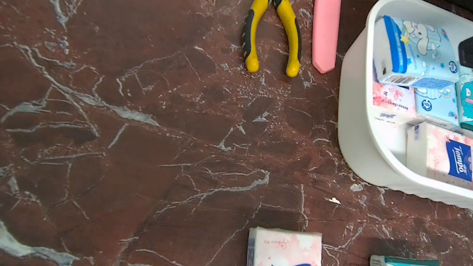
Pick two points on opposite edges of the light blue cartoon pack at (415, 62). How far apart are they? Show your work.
Real size ≈ 5.4 cm
Edges: (412, 86), (420, 23)
Size in pixels = √((420 - 412)² + (86 - 23)²) = 64 px
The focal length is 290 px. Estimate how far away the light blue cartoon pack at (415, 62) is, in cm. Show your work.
Distance from the camera = focal length · real size / size in pixels = 290 · 5.4 / 64 = 24.5 cm
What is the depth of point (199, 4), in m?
0.27
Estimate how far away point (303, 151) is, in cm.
25.9
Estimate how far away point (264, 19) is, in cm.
29.0
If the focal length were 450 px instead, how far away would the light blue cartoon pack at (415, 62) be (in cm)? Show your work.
Distance from the camera = focal length · real size / size in pixels = 450 · 5.4 / 64 = 38.0 cm
